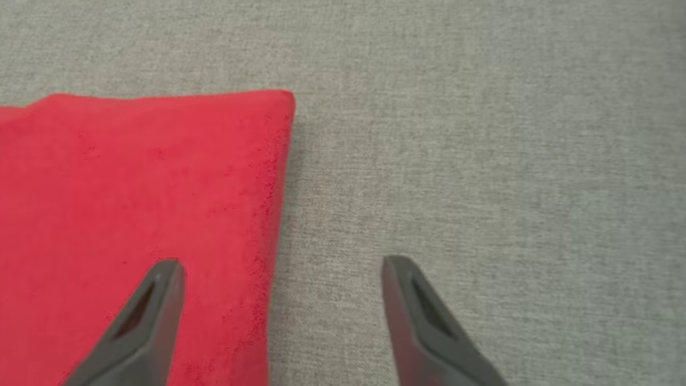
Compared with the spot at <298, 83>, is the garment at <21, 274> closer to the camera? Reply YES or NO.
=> YES
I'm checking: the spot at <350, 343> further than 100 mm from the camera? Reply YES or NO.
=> YES
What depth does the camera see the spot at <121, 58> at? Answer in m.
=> It's 0.231 m away.
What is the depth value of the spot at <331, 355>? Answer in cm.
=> 16.2 cm, roughly.
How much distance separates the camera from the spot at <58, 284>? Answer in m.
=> 0.155 m from the camera.
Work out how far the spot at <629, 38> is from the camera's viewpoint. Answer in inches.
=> 8.6 in, roughly.
